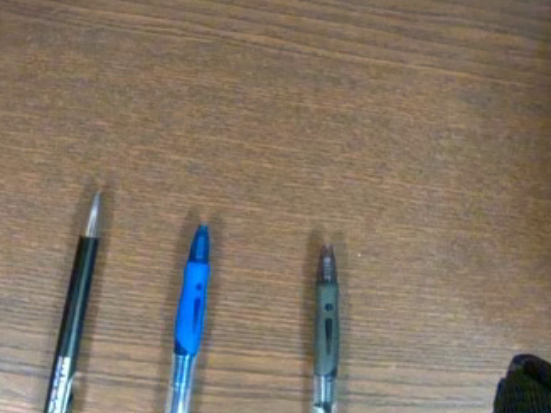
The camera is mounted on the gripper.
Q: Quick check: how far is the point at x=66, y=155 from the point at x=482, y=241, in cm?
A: Around 19.7 centimetres, point to point.
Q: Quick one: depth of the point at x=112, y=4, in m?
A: Roughly 0.252 metres.
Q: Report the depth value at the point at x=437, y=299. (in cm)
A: I'd estimate 25.7 centimetres.
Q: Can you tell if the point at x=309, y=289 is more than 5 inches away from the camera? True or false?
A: True.
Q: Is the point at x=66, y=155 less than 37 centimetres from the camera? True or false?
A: True.
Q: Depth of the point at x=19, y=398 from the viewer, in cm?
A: Roughly 24.5 centimetres from the viewpoint.
